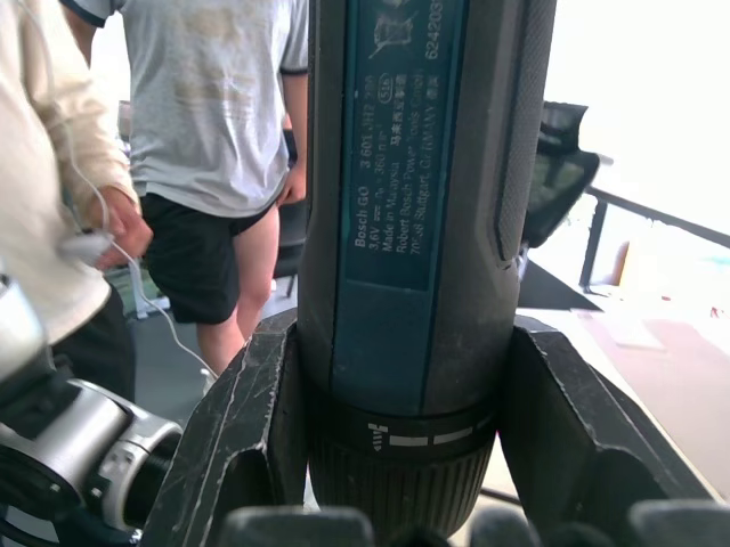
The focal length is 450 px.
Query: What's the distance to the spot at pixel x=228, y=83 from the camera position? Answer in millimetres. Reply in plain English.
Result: The depth is 882 millimeters.
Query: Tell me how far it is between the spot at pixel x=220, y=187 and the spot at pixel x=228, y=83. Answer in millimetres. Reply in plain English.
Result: Close to 208 millimeters.
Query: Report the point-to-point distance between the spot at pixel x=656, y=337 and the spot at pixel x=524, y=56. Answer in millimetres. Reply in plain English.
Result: 663 millimeters or so.
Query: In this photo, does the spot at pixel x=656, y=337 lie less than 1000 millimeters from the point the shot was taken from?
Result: yes
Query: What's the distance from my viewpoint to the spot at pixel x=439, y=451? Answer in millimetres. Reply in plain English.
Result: The camera is 75 millimeters from the spot at pixel x=439, y=451.
